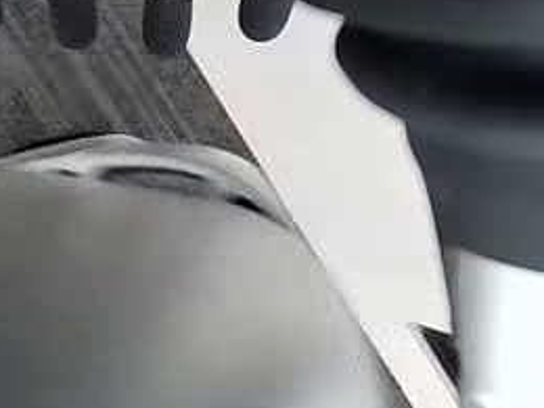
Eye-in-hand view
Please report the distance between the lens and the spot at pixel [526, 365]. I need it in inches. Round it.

approximately 3 in

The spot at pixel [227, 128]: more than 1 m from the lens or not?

no

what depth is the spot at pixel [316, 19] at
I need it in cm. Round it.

approximately 44 cm

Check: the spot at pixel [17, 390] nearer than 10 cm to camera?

yes

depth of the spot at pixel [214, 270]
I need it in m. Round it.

approximately 0.10 m

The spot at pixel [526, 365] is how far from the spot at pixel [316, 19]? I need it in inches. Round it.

approximately 15 in

